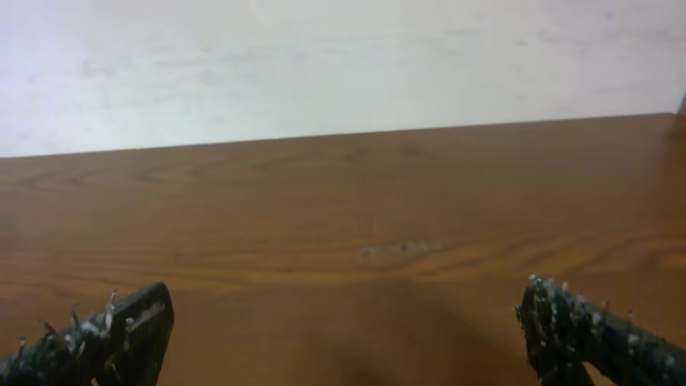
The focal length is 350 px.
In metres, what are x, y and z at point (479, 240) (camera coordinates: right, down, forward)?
(0.140, 0.049, 0.349)

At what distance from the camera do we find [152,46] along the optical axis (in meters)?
0.522

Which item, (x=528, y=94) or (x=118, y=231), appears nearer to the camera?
(x=118, y=231)

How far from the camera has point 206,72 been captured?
0.538 metres

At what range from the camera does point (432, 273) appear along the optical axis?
0.317 meters

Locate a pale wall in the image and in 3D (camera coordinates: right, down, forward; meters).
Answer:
(323, 54), at (-0.025, -0.205, 0.517)

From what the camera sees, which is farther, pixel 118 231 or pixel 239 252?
pixel 118 231

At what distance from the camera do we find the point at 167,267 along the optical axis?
1.163 feet

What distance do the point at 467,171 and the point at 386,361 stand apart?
294 millimetres

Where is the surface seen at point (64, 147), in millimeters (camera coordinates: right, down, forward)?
(-492, -79, 616)

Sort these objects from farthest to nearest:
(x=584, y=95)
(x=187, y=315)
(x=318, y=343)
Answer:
(x=584, y=95), (x=187, y=315), (x=318, y=343)

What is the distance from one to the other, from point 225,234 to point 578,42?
21.53 inches

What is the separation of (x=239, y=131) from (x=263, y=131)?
0.132 ft

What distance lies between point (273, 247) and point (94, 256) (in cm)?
20.1

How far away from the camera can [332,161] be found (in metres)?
0.519

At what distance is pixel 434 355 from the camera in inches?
9.89

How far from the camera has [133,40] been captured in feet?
1.702

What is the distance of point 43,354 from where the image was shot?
63mm
